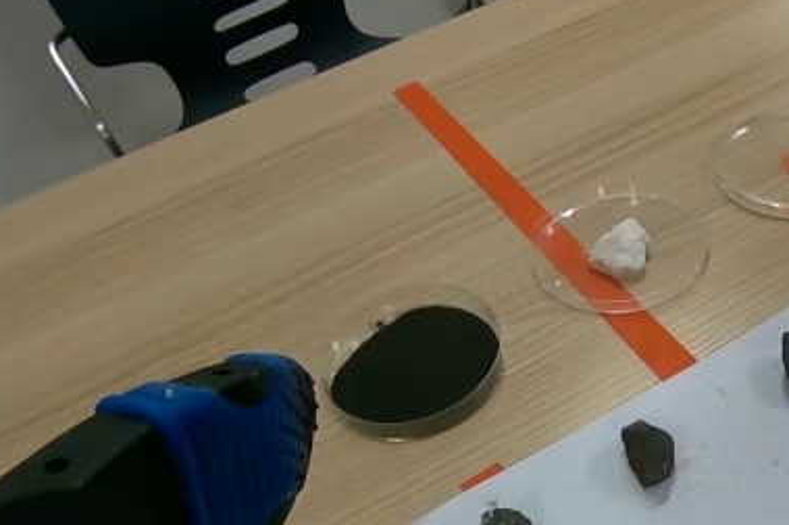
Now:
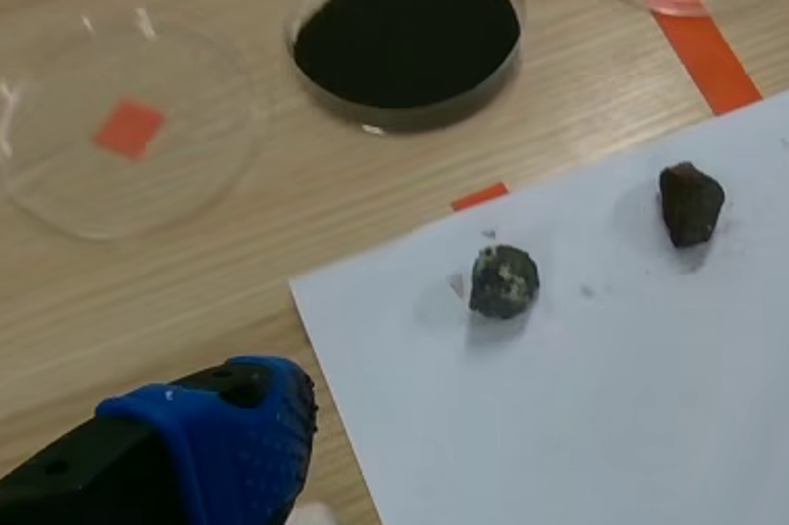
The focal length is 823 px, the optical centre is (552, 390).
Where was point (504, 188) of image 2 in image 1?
[500, 466]
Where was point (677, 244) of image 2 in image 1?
[645, 485]
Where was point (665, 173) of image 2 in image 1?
[623, 432]
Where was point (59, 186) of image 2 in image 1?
hidden
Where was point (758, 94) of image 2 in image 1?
[693, 359]
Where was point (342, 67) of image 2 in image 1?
[367, 398]
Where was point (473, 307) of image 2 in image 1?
out of view
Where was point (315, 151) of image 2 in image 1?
[351, 463]
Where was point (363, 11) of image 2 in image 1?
[380, 355]
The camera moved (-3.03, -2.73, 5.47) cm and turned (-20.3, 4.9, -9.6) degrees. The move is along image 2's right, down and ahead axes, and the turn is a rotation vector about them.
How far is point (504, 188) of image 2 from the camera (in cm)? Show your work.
In image 1: (500, 466)
Lens distortion: small
Without the rotation = (500, 466) rotated by (20.3, -4.9, 9.6) degrees = (438, 153)
Disparity in x = 438 − 504 = -66 px
Pixels from centre = 438 − 552 = -114 px
Depth = (focal length × move right − pixels from centre × move ahead) / disparity = (823 × (-3.03) − (-114) × 5.47) / (-66) = (-2493.69 − (-623.58)) / (-66) = -1870.11 / (-66) = 28.3 cm
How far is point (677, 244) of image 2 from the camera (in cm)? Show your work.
In image 1: (645, 485)
Lens distortion: small
Without the rotation = (645, 485) rotated by (20.3, -4.9, 9.6) degrees = (582, 199)
Disparity in x = 582 − 677 = -95 px
Pixels from centre = 582 − 552 = 30 px
Depth = (focal length × move right − pixels from centre × move ahead) / disparity = (823 × (-3.03) − 30 × 5.47) / (-95) = (-2493.69 − 164.1) / (-95) = -2657.79 / (-95) = 28.0 cm
